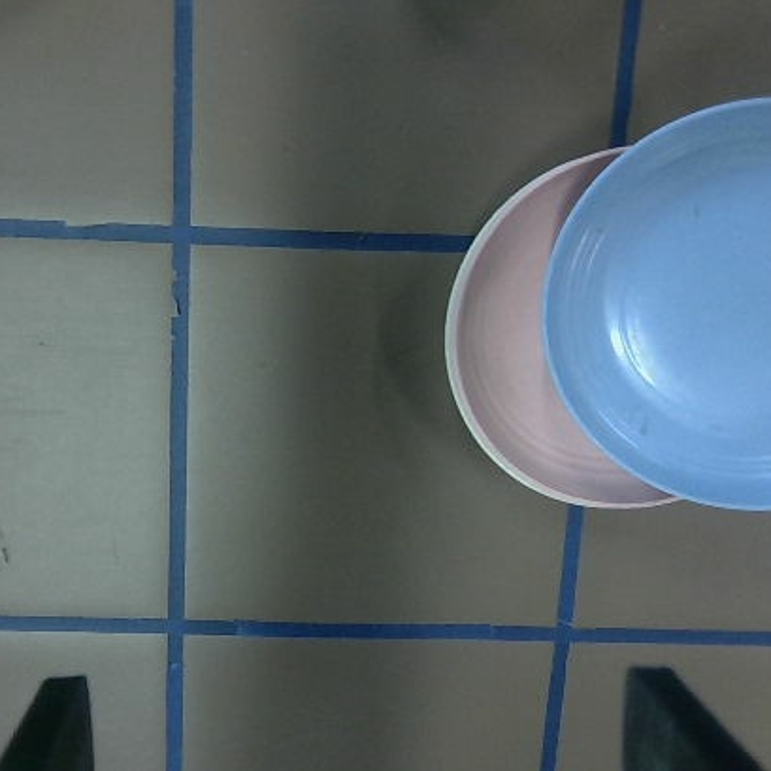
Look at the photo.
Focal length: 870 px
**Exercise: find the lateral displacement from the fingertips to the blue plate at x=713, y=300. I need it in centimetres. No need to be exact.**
right: 23 centimeters

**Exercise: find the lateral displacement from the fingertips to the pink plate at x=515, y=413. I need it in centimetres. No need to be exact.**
right: 12 centimeters

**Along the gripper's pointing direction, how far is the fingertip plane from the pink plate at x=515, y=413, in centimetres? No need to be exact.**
about 35 centimeters

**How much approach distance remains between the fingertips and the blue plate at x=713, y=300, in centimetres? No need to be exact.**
about 35 centimeters

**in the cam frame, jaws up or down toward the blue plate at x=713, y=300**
up

